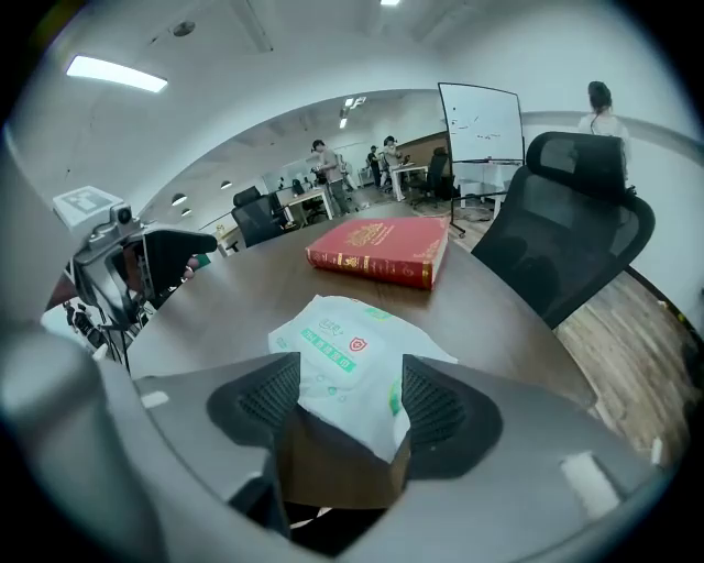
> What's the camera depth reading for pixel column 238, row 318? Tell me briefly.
It's 311 millimetres away.
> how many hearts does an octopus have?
an octopus has three hearts.
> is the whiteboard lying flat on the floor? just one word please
no
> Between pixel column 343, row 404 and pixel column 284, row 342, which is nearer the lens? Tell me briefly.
Pixel column 343, row 404 is closest.
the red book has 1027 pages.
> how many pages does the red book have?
the red book has 1027 pages.
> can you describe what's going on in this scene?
a gripper is reaching over a dark round table with a white and green soft packet between its jaws and a thick red book behind it. around the table there are black mesh chairs and another robotic gripper on the left. further back there's a whiteboard and a few people in an office-like room.
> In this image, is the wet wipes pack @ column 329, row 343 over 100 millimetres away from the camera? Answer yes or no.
Yes.
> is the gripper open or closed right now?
the gripper is open, with a clear gap between its two jaws.
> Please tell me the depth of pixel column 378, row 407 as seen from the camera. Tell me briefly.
Approximately 104 millimetres.
